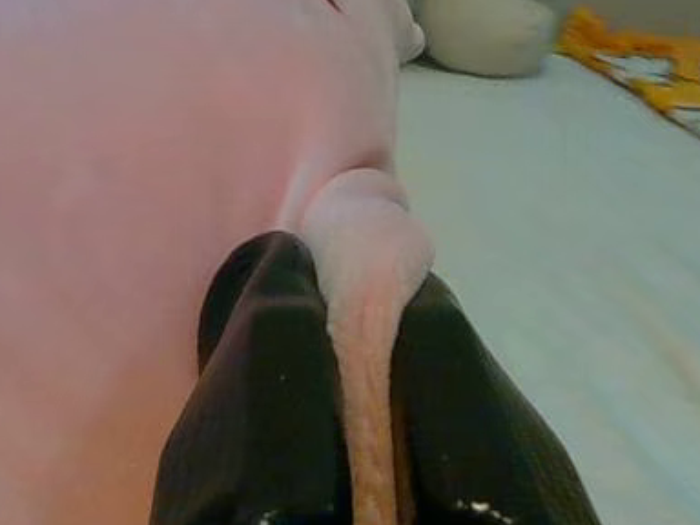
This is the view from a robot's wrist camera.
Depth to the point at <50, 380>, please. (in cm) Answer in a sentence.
It's 9.3cm away.
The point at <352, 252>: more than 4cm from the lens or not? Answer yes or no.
yes
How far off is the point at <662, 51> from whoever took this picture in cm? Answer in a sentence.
It's roughly 121.2cm from the lens.
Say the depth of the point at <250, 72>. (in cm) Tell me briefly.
Roughly 12.0cm from the viewpoint.
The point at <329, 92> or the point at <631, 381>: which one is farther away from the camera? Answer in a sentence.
The farther one is the point at <631, 381>.
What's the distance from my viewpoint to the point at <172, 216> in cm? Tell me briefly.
About 10.8cm.
